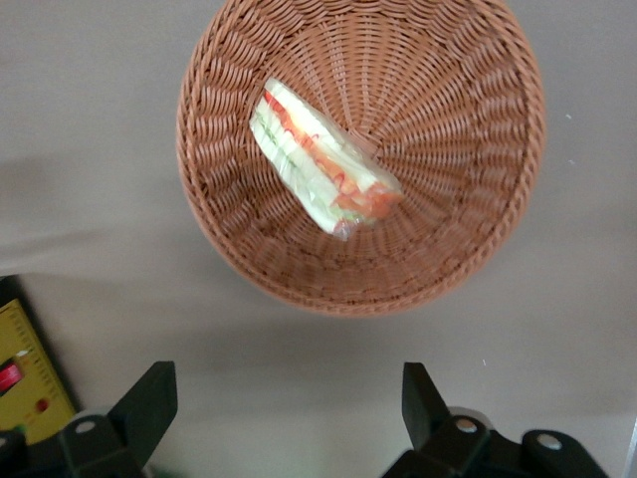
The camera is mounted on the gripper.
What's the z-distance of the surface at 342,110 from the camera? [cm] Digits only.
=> 33.6
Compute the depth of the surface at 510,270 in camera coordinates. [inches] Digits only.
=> 15.9
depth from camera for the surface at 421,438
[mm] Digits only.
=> 119
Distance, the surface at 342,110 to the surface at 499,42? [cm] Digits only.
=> 12.8
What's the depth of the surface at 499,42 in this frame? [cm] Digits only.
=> 28.2
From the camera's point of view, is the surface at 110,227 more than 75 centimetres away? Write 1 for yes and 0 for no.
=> 0
